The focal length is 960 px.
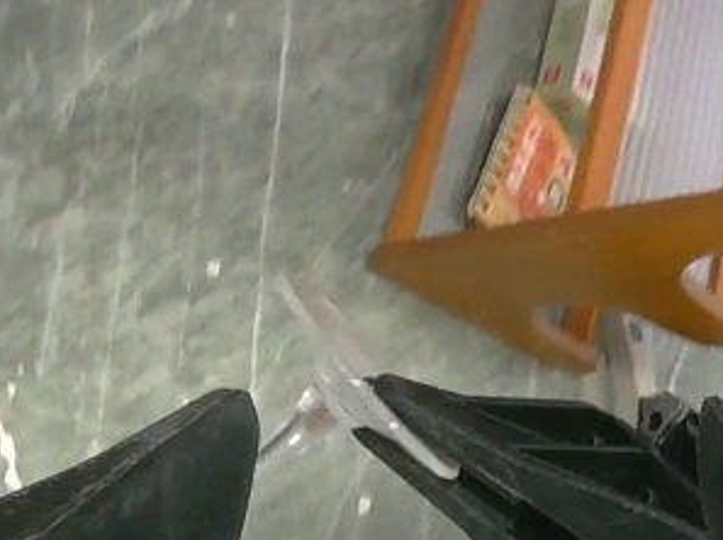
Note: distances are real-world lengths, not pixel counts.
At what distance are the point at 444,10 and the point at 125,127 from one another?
0.236m

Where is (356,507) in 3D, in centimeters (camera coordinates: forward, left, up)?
(54.0, 0.2, -13.4)

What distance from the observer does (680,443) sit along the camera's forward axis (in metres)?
0.273

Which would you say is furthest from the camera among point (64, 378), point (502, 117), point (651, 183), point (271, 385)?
point (502, 117)

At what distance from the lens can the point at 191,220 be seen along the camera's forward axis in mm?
492

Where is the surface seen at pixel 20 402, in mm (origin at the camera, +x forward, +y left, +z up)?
(435, 145, -58)

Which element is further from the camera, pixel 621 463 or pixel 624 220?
pixel 624 220

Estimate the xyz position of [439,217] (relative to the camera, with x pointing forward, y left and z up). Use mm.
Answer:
(579, -48, 32)

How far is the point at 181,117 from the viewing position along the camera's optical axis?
0.493 meters

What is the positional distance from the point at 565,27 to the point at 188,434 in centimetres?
58.7

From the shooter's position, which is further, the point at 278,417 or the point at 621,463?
the point at 278,417

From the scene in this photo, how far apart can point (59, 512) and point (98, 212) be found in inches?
14.93

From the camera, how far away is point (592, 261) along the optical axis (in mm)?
449

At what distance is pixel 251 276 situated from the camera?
0.511m

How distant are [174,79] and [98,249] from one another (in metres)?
0.095

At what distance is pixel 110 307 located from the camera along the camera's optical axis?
46.3cm

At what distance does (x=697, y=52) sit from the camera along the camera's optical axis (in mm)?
522

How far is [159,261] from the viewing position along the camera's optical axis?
18.91 inches

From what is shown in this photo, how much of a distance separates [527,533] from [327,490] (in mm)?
303

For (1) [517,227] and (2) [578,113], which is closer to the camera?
(1) [517,227]

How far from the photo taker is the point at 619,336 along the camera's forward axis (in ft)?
2.101

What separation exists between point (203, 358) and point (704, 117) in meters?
0.303

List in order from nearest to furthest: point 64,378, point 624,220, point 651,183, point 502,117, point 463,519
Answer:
point 463,519 → point 624,220 → point 64,378 → point 651,183 → point 502,117
